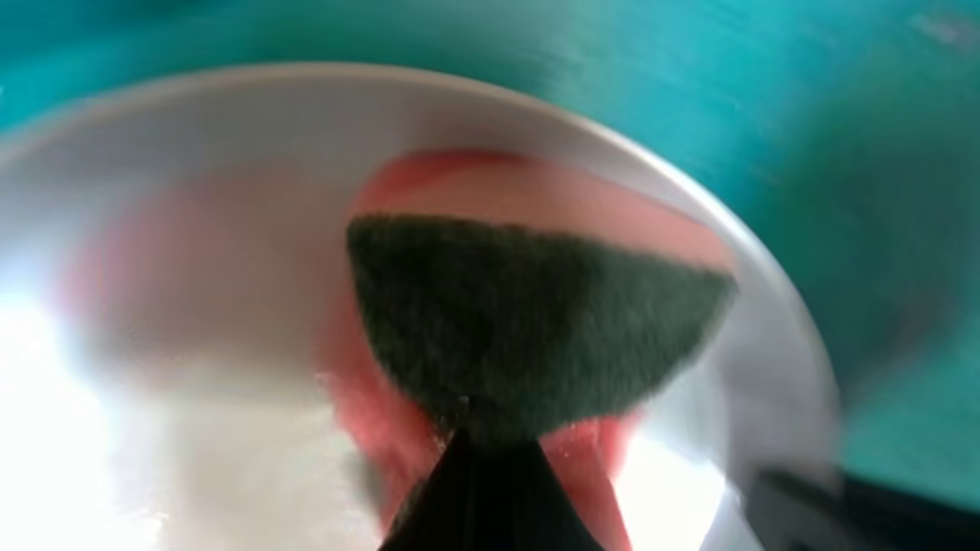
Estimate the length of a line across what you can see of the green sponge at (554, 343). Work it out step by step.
True size ≈ 6.8 cm
Opposite edges: (362, 318), (679, 360)
Size in the image = √((679 - 362)² + (360 - 318)²) = 320 px
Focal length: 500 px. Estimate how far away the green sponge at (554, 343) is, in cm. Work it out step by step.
Depth = focal length × true size / size in the image = 500 × 6.8 / 320 = 10.6 cm
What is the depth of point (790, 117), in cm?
9.5
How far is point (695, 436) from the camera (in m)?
0.12
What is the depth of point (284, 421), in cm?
11.1
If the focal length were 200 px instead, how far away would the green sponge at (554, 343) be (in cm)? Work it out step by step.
Depth = focal length × true size / size in the image = 200 × 6.8 / 320 = 4.2 cm
